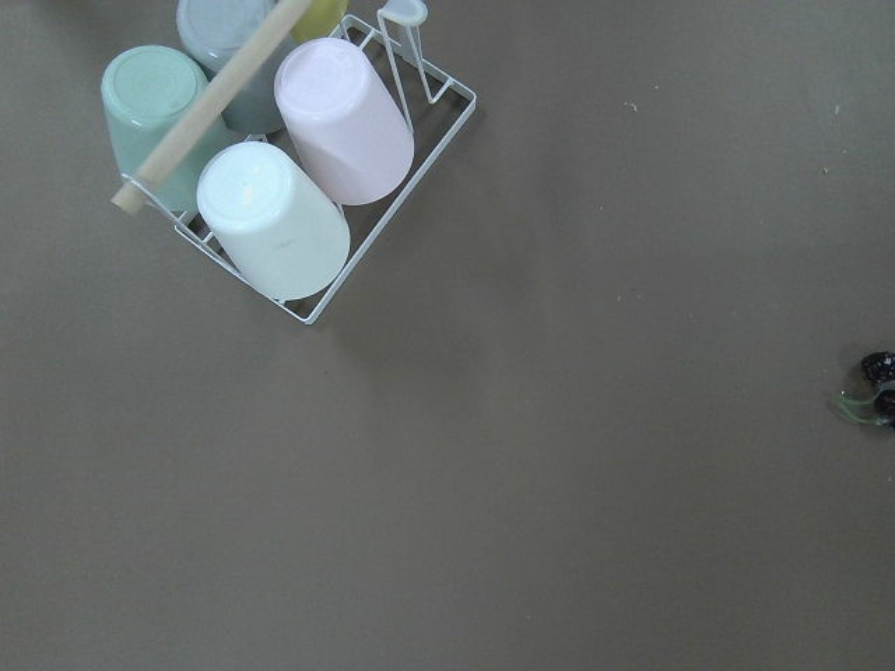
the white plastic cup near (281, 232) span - 10 cm
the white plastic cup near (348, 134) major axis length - 10 cm
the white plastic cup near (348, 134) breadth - 6 cm
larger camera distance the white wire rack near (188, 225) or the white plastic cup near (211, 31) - The white wire rack
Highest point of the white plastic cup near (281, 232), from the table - 16 cm
